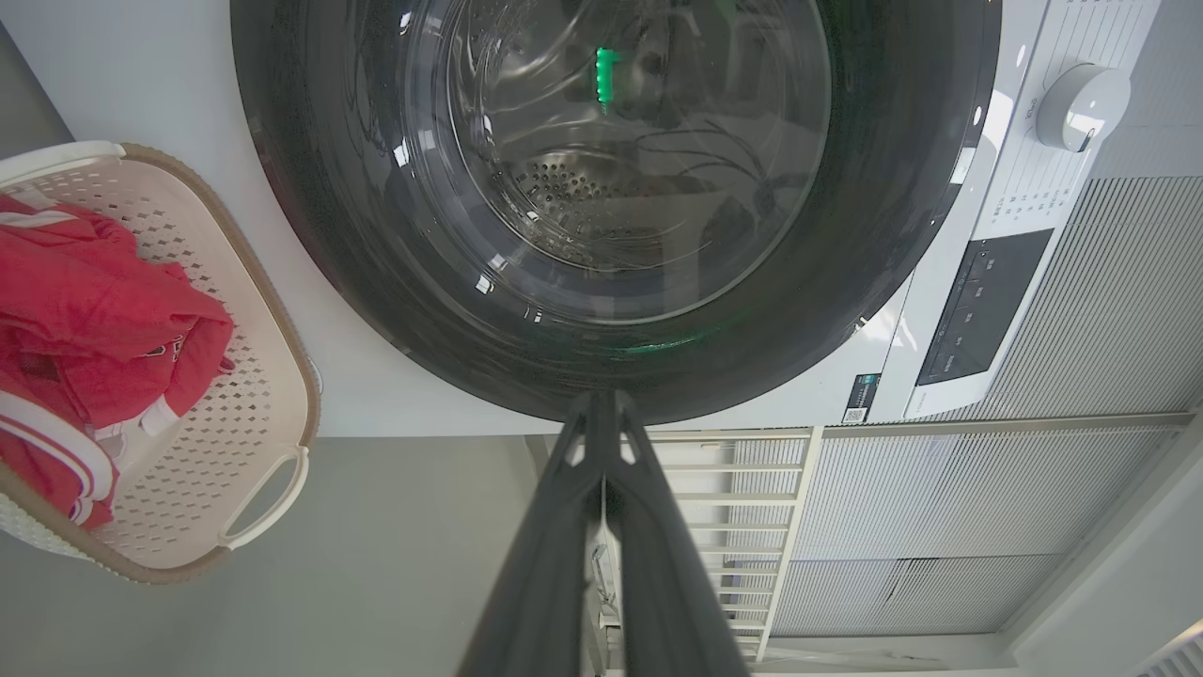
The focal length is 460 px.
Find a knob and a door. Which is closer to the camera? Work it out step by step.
Knob: at (1081, 103), depth ≈ 32.8 cm
Door: at (375, 283), depth ≈ 37.7 cm
Comparison: 32.8 < 37.7
Closer to the camera: knob
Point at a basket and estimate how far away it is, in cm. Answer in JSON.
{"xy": [273, 414], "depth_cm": 47.5}
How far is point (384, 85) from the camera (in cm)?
31.2
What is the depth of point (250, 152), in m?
0.362
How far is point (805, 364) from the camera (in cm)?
40.2
